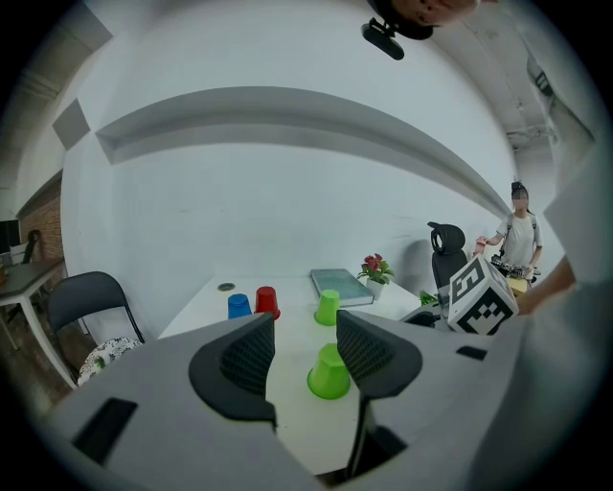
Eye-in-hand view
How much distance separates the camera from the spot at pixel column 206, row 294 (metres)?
Around 0.430 m.
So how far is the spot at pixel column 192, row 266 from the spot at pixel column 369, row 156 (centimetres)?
Around 96.4 cm.
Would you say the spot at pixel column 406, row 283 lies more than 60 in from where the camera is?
No.
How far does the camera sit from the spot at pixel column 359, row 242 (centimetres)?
Around 67.1 cm.
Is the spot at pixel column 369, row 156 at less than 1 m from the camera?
Yes.
